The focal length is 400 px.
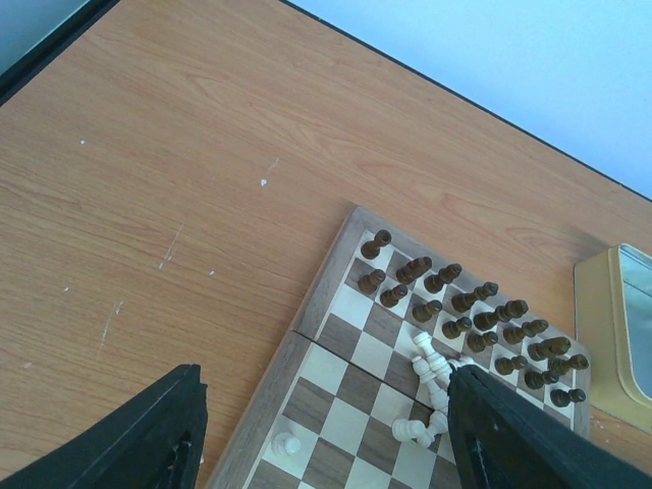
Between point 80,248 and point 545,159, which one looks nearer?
point 80,248

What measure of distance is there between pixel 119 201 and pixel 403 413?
287 millimetres

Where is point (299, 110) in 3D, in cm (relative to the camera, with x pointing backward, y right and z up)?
(-44.7, -2.7, 15.2)

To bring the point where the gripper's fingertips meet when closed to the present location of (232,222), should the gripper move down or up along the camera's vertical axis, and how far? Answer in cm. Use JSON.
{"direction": "up", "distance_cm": 5.6}

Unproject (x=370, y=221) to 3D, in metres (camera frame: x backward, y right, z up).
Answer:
(-0.381, 0.045, 0.023)

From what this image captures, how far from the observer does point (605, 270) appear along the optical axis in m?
0.448

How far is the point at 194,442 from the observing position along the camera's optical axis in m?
0.093

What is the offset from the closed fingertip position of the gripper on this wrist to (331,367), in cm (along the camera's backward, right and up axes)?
(-20.9, 0.5, -5.8)

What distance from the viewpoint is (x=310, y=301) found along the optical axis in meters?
0.322

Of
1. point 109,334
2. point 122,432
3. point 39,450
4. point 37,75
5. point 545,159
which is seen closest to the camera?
point 122,432

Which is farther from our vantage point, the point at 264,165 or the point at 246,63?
the point at 246,63

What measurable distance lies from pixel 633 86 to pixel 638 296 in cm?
27.8

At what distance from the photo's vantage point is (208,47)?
443 millimetres

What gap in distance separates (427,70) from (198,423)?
0.603 meters

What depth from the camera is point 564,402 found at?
355 mm

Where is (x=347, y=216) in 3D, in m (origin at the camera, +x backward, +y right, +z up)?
(-0.404, 0.025, 0.030)

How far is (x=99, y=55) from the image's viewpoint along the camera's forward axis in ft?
1.273

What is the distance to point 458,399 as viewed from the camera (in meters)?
0.095

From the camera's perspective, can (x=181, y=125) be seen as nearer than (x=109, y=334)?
No

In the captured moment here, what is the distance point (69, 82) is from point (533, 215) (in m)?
0.537

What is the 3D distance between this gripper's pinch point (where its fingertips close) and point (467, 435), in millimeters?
33

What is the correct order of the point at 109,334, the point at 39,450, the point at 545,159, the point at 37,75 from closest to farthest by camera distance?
the point at 39,450, the point at 109,334, the point at 37,75, the point at 545,159

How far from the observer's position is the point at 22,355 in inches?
10.29

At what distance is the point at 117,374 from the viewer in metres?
0.275

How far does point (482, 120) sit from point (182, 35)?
15.94 inches

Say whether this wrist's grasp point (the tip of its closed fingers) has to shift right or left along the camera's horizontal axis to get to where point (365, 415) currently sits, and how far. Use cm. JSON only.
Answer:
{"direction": "right", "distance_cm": 3.0}

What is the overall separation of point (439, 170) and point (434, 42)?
0.663ft
